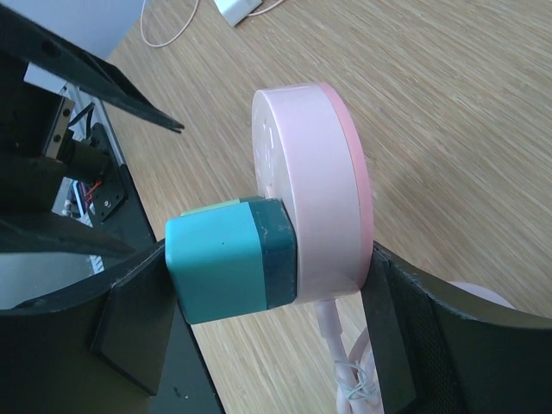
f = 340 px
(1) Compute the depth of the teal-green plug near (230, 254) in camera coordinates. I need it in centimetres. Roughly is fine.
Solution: Estimated at 11cm.
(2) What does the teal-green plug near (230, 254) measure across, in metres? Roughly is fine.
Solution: 0.04m or so.
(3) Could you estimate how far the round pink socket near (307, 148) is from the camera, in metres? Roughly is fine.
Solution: Maybe 0.11m.
